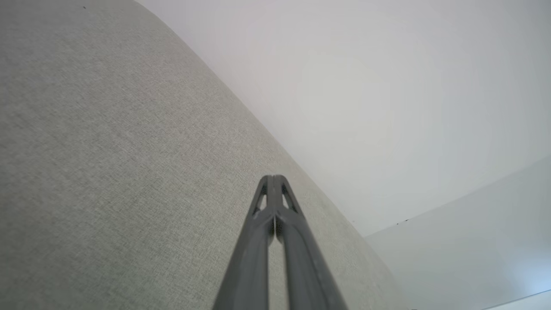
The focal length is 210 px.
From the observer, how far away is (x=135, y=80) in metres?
0.238

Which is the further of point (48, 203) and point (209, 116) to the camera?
point (209, 116)

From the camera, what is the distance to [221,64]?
589mm

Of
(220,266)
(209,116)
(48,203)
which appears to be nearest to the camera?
(48,203)

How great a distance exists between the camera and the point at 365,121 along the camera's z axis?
62.2 cm

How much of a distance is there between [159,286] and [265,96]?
1.766 ft

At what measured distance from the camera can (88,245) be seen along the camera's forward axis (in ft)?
0.443

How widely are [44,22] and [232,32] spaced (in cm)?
41.1

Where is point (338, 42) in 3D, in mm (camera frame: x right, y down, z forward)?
(156, -256, 514)

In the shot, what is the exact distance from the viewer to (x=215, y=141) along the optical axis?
0.276m

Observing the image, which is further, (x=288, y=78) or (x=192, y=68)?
(x=288, y=78)

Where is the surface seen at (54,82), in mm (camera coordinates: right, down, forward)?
(-186, -55, 168)

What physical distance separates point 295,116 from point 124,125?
19.69 inches

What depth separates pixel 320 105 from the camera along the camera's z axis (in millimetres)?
617

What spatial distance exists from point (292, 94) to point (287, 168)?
30.3 centimetres

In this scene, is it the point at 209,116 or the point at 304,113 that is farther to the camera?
the point at 304,113

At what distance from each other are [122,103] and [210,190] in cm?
12.4

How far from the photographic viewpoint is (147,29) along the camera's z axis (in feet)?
1.072

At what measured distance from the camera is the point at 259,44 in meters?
0.554

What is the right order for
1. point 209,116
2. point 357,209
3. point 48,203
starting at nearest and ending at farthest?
1. point 48,203
2. point 209,116
3. point 357,209

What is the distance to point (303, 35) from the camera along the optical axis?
1.712ft

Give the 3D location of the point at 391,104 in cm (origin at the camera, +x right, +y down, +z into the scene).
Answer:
(32.2, -11.9, 57.8)

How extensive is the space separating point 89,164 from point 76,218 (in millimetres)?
41
